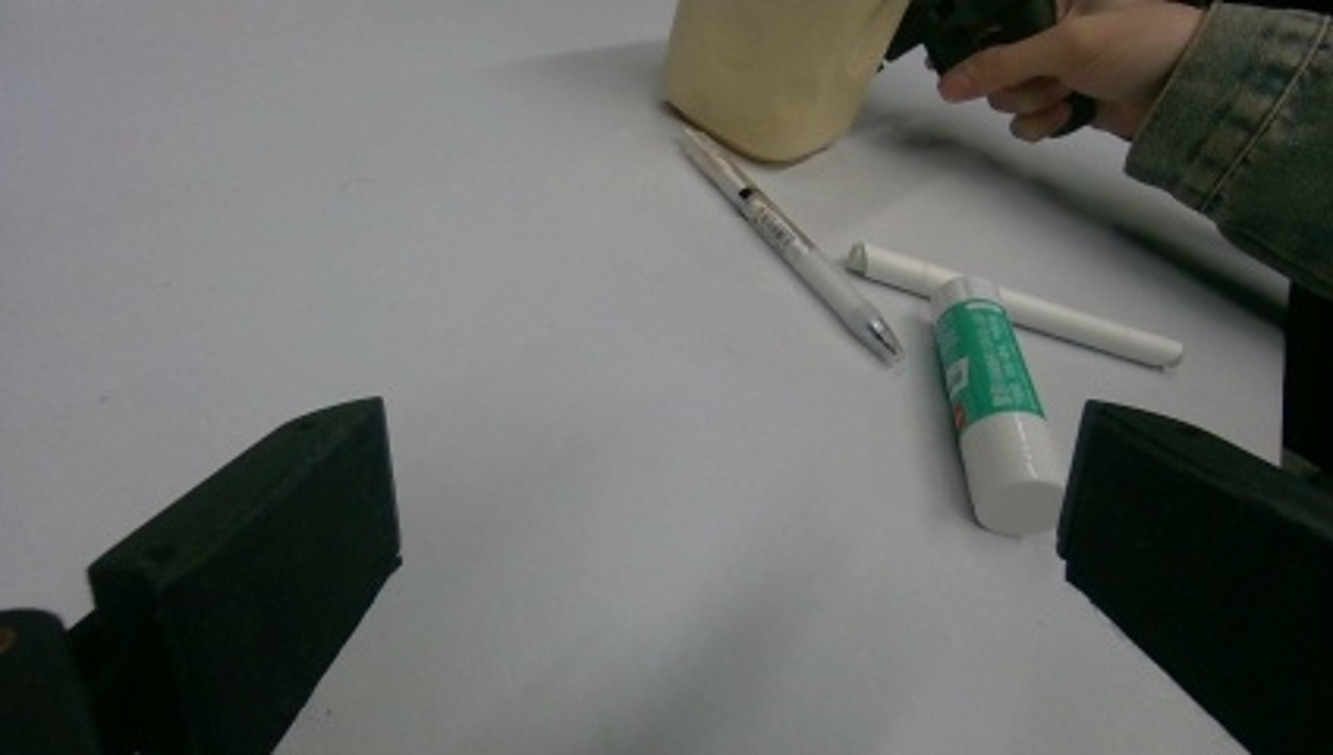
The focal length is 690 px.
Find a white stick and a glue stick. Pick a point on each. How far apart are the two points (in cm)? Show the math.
White stick: pixel (875, 262), depth ≈ 26.9 cm
Glue stick: pixel (1010, 460), depth ≈ 18.7 cm
Difference in the image plane ≈ 6.9 cm
Depth difference = 26.9 − 18.7 = 8.2 cm
Total distance = √(difference in the image plane² + depth difference²) = √(6.9² + 8.2²) = 10.7 cm
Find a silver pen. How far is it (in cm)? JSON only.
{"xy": [825, 278], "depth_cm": 25.2}
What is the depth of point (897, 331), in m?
0.257
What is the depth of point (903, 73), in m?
0.473
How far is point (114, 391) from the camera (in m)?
0.158
